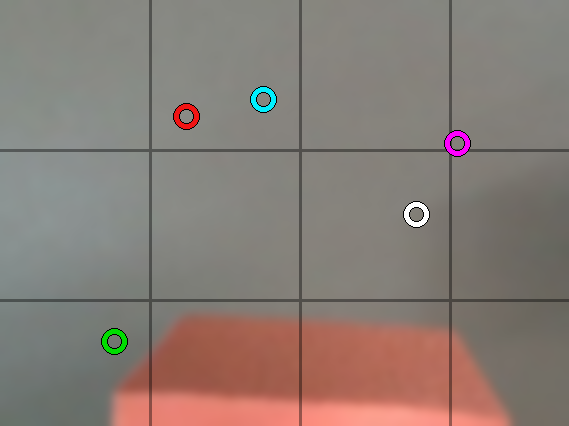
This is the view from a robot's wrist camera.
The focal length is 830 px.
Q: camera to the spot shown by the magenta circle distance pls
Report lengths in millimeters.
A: 317
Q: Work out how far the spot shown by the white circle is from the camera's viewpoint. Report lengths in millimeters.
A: 323
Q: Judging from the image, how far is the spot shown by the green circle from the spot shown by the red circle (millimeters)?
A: 98
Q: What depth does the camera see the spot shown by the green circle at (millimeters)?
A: 347
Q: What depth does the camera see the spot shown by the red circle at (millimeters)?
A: 330
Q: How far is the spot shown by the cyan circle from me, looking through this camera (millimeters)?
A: 325
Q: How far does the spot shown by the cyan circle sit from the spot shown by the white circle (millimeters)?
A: 75
